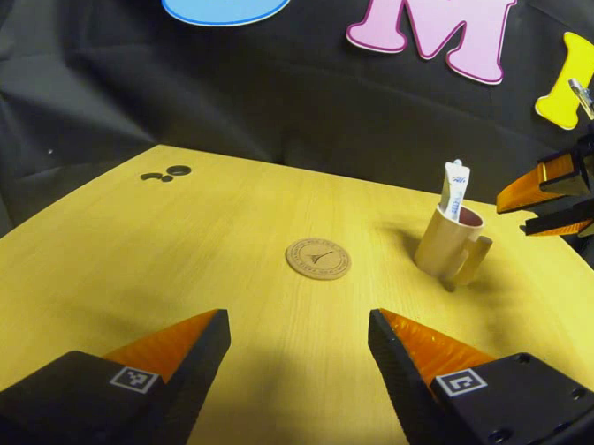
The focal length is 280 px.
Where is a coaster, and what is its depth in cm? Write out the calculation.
Pixel: (318, 260)
Endpoints: (285, 259), (350, 259)
Apparent span = 350 − 285 = 65 px
True span ≈ 8.7 cm
Depth = focal length × true span / apparent span = 280 × 8.7 / 65 = 37.5 cm
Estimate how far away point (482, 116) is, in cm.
53.1
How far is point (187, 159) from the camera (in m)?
0.612
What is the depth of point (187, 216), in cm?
40.1
